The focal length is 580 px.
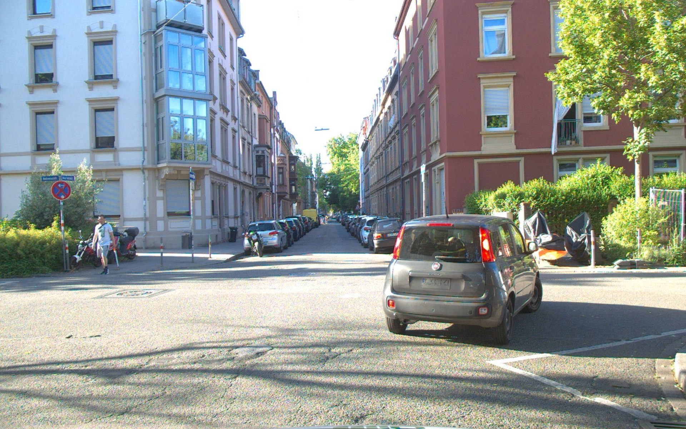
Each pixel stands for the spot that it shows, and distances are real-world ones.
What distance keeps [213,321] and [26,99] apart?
2625cm

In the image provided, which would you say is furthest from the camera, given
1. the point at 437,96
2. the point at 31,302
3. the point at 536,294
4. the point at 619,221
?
the point at 437,96

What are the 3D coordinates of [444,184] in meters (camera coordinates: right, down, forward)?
(4.77, -1.25, 28.71)

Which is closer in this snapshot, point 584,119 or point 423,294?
point 423,294

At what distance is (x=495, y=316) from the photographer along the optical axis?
22.1ft

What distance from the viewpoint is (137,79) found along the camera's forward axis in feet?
93.8

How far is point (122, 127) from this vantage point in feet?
94.1

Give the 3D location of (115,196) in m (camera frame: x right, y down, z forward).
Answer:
(-11.68, -0.70, 28.94)

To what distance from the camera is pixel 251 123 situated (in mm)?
49042

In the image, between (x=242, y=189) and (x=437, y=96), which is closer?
(x=437, y=96)

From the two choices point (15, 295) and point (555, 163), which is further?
point (555, 163)

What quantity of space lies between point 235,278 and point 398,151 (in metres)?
32.8

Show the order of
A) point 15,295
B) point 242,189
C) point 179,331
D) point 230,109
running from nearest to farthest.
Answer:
point 179,331 → point 15,295 → point 230,109 → point 242,189

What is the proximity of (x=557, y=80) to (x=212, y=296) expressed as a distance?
41.9 feet

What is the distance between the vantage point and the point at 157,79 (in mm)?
28724

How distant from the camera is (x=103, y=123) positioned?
95.1 ft

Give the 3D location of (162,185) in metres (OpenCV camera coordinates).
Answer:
(-9.25, -1.20, 28.63)

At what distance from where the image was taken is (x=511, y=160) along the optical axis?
85.8 ft

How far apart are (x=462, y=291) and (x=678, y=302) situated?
5.04 m

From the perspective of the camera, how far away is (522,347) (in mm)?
6859

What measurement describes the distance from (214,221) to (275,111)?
38498 millimetres

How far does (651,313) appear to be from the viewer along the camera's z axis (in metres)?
8.87

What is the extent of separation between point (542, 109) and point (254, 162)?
95.8 ft
